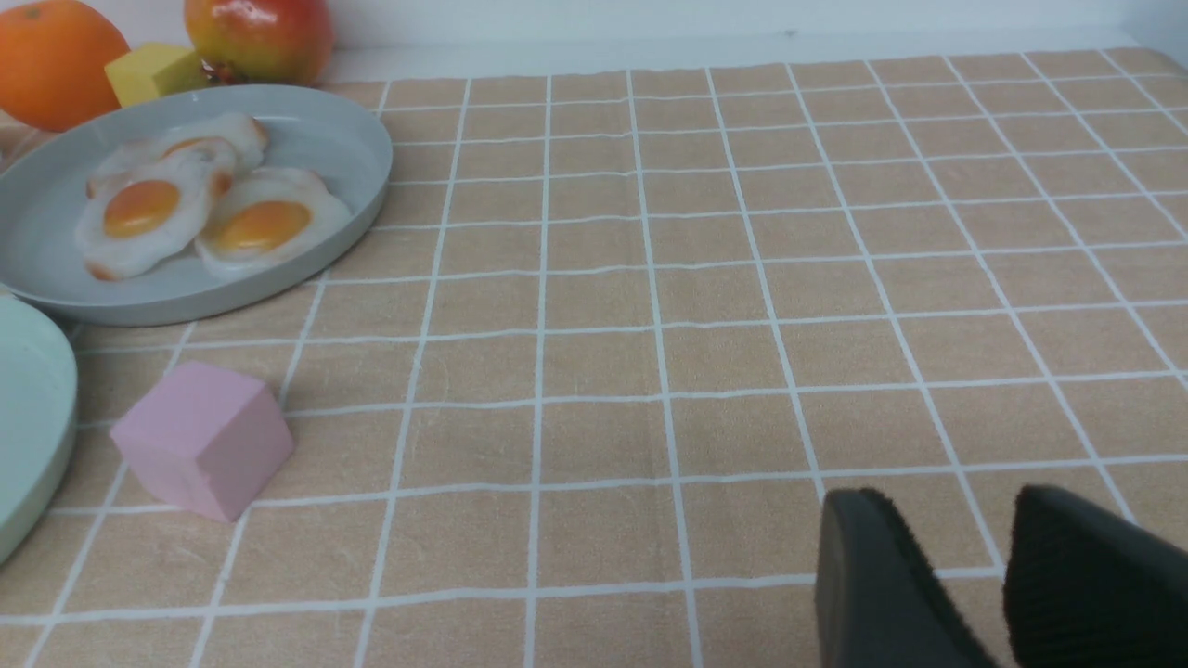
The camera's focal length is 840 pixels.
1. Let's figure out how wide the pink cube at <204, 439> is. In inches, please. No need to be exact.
2 inches.
